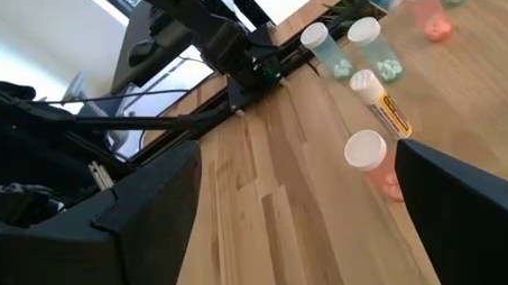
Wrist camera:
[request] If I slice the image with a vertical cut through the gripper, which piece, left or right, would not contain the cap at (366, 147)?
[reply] Left.
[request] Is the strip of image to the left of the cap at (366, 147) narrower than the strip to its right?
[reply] No.
